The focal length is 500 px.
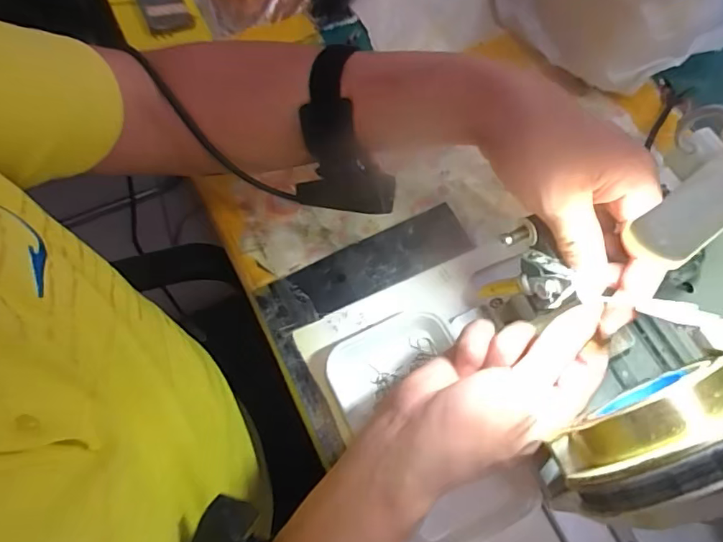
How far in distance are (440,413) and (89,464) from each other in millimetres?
190

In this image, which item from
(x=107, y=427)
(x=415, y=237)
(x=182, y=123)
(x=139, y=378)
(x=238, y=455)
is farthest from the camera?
(x=415, y=237)

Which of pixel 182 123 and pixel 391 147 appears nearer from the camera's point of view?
pixel 391 147

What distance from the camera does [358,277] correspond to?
44.6 cm

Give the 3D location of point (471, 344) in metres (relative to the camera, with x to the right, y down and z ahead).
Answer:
(0.072, 0.048, 0.325)

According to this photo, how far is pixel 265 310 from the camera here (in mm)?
437

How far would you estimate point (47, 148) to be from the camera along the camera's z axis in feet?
1.028

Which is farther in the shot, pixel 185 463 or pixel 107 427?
pixel 185 463

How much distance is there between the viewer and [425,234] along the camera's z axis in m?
0.468

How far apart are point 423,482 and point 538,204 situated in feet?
0.559

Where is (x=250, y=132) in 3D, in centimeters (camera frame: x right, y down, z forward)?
(-7.8, -9.7, 35.1)

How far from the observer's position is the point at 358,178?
35.6 cm

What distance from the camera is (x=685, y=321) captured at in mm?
260

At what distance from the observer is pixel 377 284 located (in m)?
0.444

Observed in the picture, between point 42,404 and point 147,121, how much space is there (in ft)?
0.692

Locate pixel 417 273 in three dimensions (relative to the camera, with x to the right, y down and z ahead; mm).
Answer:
(51, 2, 448)

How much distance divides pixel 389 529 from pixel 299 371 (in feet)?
0.529

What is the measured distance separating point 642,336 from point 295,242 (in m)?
0.304

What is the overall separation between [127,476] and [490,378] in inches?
8.55

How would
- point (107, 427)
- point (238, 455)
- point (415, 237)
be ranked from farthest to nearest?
point (415, 237), point (238, 455), point (107, 427)

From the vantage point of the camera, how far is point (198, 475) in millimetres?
357

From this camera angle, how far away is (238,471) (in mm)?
416

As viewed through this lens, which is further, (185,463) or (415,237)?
(415,237)
